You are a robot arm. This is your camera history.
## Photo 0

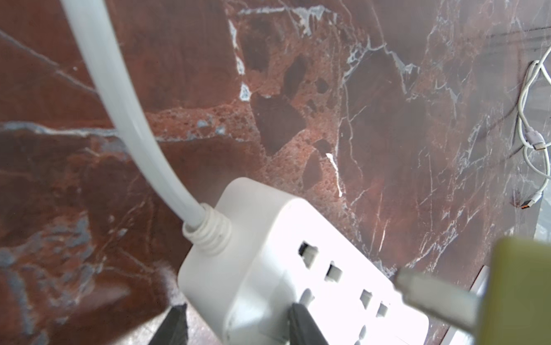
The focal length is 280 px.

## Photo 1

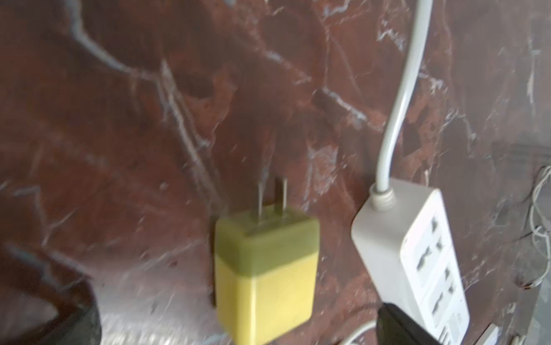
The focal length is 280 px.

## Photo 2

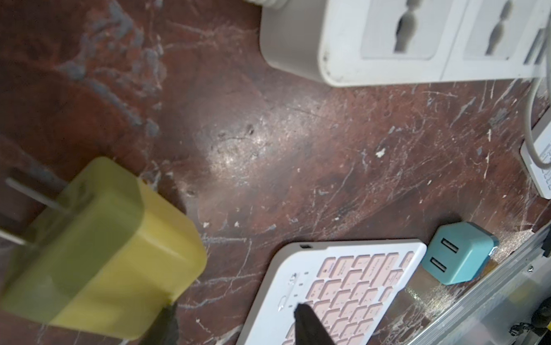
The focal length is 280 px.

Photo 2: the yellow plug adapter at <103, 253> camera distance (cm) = 7
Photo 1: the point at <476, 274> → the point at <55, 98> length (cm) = 44
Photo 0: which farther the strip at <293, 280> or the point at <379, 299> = point at <379, 299>
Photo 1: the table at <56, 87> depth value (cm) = 7
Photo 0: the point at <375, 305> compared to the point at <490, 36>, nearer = point at <375, 305>
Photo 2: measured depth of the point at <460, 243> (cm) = 23
